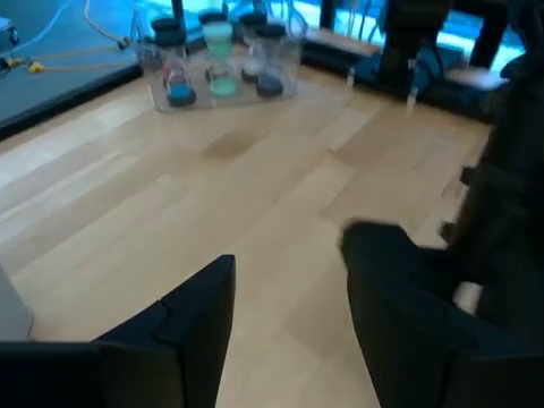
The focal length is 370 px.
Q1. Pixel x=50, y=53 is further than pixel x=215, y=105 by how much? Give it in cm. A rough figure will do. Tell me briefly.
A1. Approximately 207 centimetres.

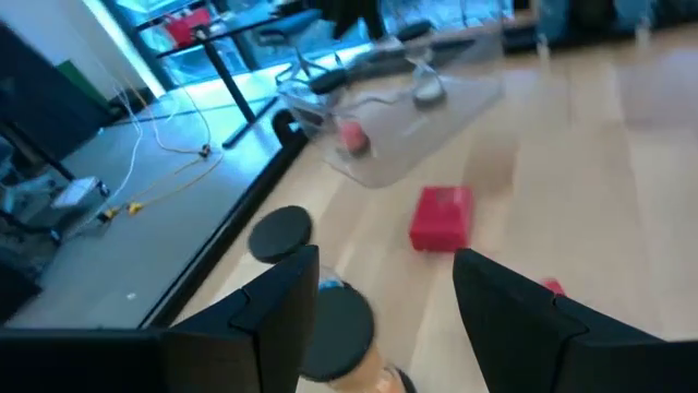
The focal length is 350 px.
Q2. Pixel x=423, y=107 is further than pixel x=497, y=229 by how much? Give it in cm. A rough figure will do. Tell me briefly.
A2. Approximately 13 centimetres.

